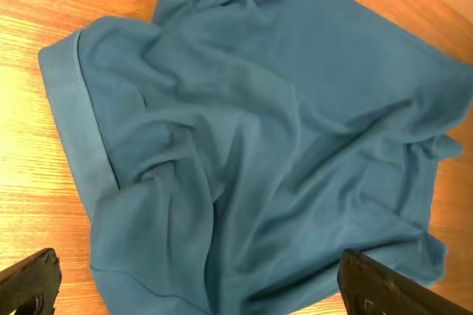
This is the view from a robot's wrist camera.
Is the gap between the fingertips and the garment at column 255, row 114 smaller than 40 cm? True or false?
True
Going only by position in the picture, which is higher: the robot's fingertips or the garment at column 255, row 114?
The garment at column 255, row 114
